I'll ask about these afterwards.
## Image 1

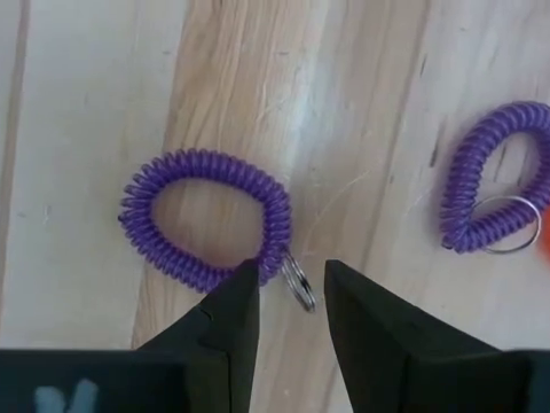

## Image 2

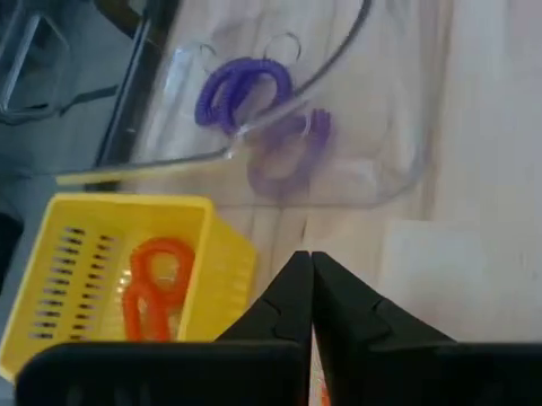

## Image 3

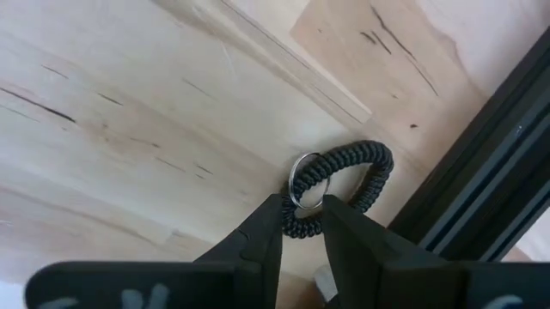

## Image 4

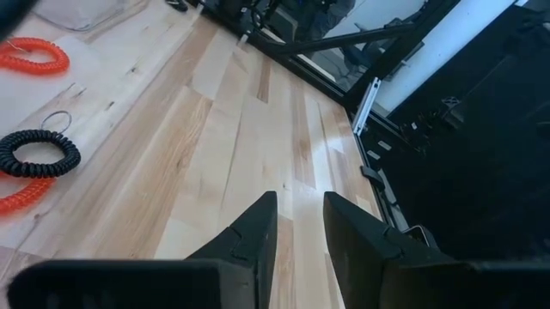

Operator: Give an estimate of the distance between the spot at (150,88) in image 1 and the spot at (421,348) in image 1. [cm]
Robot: They're about 10.2 centimetres apart.
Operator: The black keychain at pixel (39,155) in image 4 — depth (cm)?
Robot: 20.7 centimetres or so.
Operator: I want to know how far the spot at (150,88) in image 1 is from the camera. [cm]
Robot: It's about 11.5 centimetres away.
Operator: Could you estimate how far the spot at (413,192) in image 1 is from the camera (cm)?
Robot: Its depth is about 13.7 centimetres.
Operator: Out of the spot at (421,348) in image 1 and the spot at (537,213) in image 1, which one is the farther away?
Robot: I think the spot at (537,213) in image 1.
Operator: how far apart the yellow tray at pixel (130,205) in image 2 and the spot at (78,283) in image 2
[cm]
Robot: They're about 9.2 centimetres apart.
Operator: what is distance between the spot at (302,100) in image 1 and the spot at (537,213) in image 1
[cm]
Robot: It comes to 9.5 centimetres.
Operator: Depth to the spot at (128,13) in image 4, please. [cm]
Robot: 40.9 centimetres.
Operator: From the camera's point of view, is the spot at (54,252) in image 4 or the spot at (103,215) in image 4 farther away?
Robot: It would be the spot at (103,215) in image 4.
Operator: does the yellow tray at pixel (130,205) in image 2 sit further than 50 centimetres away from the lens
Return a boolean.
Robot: false
